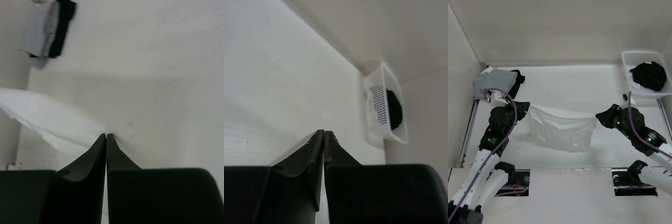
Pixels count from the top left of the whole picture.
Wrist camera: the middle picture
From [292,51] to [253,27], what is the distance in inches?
4.48

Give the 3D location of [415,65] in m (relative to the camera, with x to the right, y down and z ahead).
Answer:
(0.374, -0.217, 0.871)

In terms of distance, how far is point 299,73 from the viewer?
0.50 metres

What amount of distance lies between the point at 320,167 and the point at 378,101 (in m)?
0.69

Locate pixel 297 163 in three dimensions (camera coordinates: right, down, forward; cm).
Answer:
(-1.7, 2.3, 8.0)

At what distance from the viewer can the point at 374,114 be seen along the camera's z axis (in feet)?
2.54

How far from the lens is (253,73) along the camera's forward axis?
0.38m

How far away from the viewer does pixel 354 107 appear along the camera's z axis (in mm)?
709

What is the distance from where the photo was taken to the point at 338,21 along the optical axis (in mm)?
631

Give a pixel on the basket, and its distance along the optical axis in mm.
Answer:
(377, 107), 769 mm

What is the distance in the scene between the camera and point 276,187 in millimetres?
39

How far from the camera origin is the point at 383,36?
0.70 metres

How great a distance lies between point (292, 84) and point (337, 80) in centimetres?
22.3

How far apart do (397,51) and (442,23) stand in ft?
0.60

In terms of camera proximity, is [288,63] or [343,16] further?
[343,16]

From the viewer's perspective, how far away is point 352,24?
0.64 meters

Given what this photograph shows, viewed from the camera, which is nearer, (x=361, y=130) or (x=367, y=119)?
(x=361, y=130)

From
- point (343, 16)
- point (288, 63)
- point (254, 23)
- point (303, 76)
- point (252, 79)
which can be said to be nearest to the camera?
point (252, 79)
